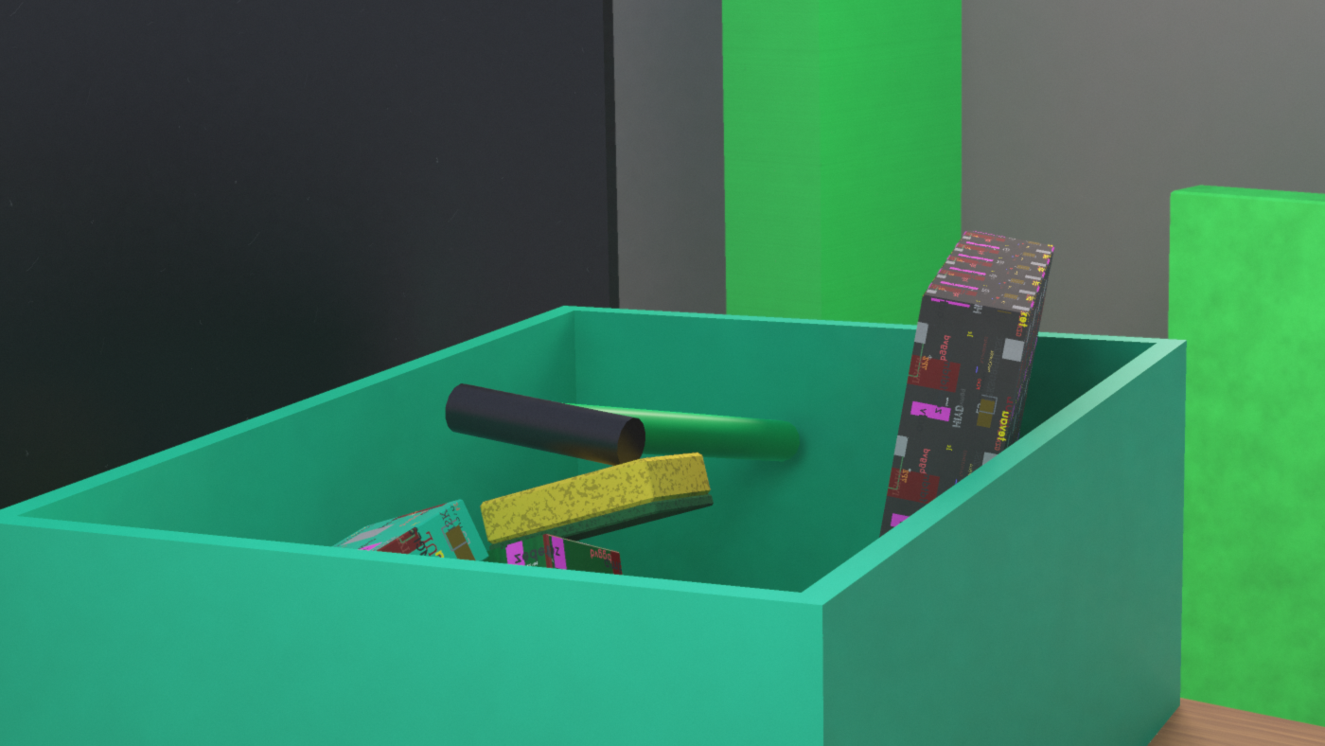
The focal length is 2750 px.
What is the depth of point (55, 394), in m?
1.65
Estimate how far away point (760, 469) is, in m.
1.70
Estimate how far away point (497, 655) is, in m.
1.11
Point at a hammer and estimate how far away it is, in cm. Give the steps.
Location: (613, 430)
Opposite edges: (618, 464), (624, 408)
Apparent span = sqrt((624 - 618)**2 + (464 - 408)**2) = 56 px
Real span ~ 3.0 cm
Depth = focal length * real span / apparent span = 2750 * 3.0 / 56 = 147.3 cm
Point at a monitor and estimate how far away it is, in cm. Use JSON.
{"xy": [279, 204], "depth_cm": 172.8}
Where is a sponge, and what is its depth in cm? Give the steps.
Location: (600, 501)
Opposite edges: (588, 473), (604, 533)
Apparent span = sqrt((604 - 588)**2 + (533 - 473)**2) = 62 px
Real span ~ 3.1 cm
Depth = focal length * real span / apparent span = 2750 * 3.1 / 62 = 137.5 cm
